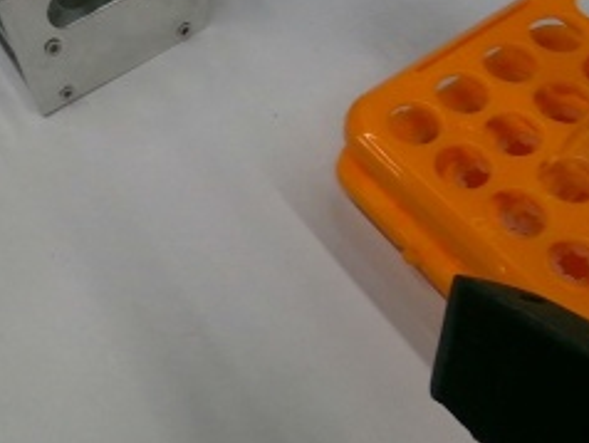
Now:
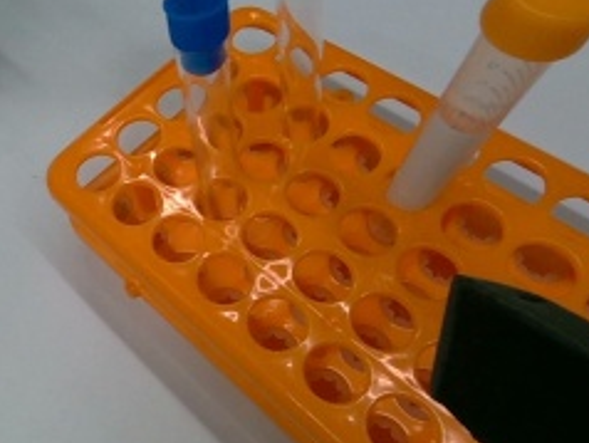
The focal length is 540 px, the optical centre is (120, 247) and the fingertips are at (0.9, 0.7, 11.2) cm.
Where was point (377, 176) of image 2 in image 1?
out of view
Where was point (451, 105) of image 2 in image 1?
out of view
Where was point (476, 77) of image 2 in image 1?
out of view
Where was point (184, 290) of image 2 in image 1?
[530, 269]
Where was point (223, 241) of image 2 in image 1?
[576, 223]
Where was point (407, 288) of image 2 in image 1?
out of view
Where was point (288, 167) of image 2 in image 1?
out of view
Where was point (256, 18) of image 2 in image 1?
out of view
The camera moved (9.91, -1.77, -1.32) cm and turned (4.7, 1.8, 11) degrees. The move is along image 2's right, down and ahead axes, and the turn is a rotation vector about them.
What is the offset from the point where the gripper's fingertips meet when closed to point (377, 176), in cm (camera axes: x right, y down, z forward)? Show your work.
Match in image 1: out of view, so can't triangulate
Depth by eye ≈ 18.6 cm
Right of the camera = (x − centre x) × depth / focal length = (377 − 120) × 18.6 / 540 = 8.9 cm
Down from the camera = (y − centre y) × depth / focal length = (176 − 247) × 18.6 / 540 = -2.4 cm
From the fingertips = (right, down, depth) − fingertips = (8.9, -2.4, 18.6) − (0.9, 0.7, 11.2) = (8.0, -3.1, 7.4) cm
Between the fingers? no
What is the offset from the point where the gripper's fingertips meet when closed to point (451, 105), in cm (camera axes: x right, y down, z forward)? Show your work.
Match in image 1: out of view, so can't triangulate
Depth by eye ≈ 13.8 cm
Right of the camera = (x − centre x) × depth / focal length = (451 − 120) × 13.8 / 540 = 8.5 cm
Down from the camera = (y − centre y) × depth / focal length = (105 − 247) × 13.8 / 540 = -3.6 cm
From the fingertips = (right, down, depth) − fingertips = (8.5, -3.6, 13.8) − (0.9, 0.7, 11.2) = (7.6, -4.3, 2.6) cm
Between the fingers? no
